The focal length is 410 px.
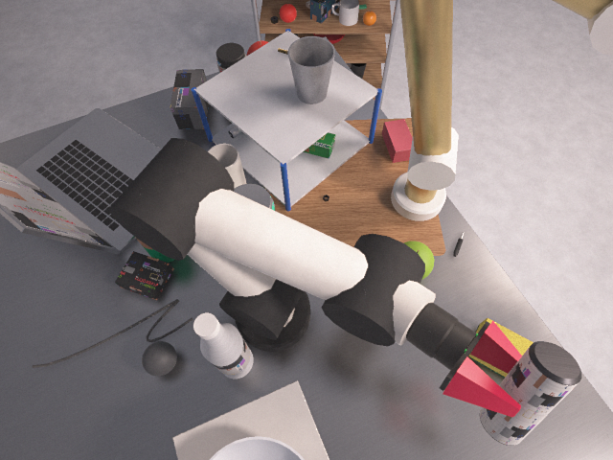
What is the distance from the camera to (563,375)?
1.347 ft

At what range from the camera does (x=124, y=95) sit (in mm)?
2370

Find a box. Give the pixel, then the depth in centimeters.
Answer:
[397, 140], 90.4 centimeters

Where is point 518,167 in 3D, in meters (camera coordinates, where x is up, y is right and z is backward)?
(0.316, 1.070, -2.067)

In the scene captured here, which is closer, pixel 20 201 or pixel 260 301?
pixel 260 301

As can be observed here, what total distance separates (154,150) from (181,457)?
25.63 inches

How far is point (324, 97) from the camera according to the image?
804mm

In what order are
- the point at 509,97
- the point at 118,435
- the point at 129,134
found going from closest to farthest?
the point at 118,435
the point at 129,134
the point at 509,97

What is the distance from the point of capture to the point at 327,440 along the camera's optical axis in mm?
660

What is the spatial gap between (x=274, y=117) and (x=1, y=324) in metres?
0.64

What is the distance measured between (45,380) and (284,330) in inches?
16.77

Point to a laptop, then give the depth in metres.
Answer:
[77,184], 0.898 metres

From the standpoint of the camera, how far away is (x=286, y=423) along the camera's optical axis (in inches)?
22.10

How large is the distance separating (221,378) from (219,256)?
282mm

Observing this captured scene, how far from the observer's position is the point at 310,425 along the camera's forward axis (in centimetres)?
56.0

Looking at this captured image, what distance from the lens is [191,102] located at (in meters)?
0.93

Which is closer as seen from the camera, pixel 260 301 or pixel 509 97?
pixel 260 301

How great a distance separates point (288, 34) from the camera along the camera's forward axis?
909 millimetres

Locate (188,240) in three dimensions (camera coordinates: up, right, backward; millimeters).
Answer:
(-12, -140, -484)
